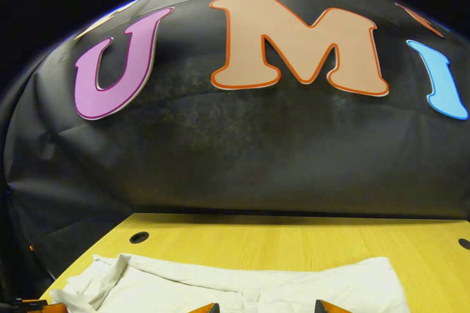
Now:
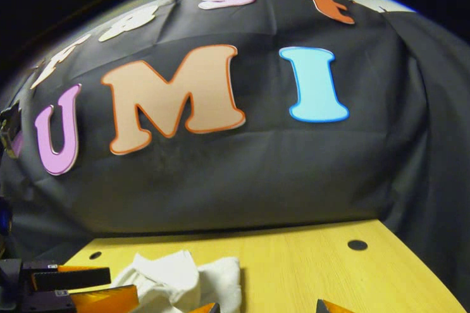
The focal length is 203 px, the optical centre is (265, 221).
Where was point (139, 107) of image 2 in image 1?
[267, 40]
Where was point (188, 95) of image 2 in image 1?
[333, 46]
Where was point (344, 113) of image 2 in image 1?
[465, 114]
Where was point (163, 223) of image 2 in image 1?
[259, 197]
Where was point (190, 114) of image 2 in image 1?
[334, 66]
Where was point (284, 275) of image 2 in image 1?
[428, 272]
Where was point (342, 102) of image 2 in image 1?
[463, 104]
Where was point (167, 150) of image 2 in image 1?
[295, 100]
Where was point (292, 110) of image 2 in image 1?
[429, 98]
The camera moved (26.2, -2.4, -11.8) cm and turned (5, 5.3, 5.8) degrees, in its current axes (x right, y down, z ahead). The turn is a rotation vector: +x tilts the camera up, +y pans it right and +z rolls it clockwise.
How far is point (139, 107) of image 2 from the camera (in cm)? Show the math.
In image 1: (267, 40)
Lens distortion: too large to triangulate
Depth by eye ≈ 36.7 cm
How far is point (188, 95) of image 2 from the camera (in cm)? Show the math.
In image 1: (333, 46)
Lens distortion: too large to triangulate
Depth by eye ≈ 38.8 cm
